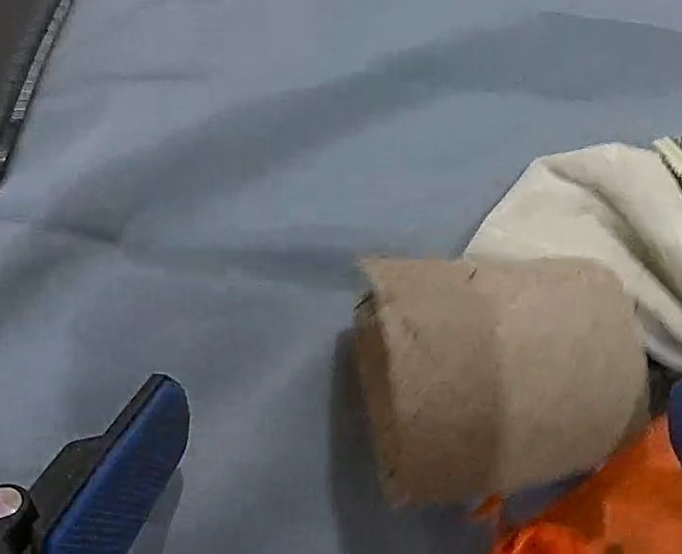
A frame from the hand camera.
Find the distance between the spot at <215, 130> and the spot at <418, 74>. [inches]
My estimate is 3.0 in.

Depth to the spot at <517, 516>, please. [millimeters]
Close to 123 mm.

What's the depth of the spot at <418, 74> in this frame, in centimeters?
The depth is 20.3 cm.

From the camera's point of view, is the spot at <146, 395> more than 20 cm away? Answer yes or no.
No

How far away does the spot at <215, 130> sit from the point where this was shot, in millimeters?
178 mm or so.

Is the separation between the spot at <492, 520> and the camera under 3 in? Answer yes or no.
No

